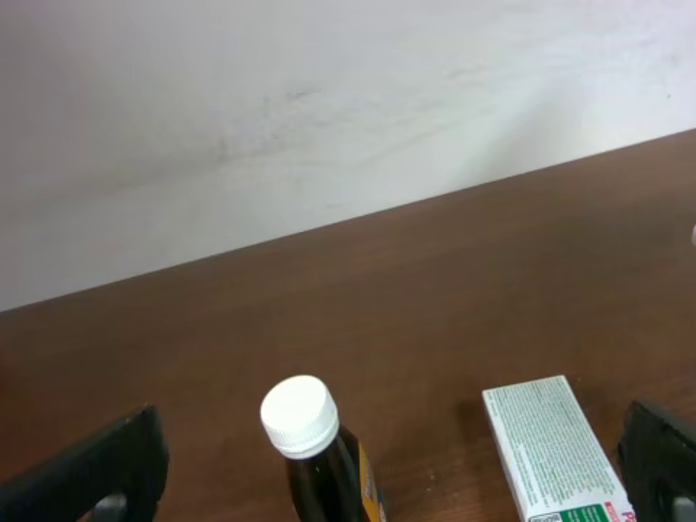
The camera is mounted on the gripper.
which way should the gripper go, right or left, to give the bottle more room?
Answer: Right.
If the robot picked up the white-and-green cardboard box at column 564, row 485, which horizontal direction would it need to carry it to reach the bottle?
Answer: Left.
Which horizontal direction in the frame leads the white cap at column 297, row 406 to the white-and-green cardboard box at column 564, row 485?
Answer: Right.
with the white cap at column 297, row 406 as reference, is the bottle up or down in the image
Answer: Down.
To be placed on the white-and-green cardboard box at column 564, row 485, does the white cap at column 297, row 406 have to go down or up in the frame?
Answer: Down.
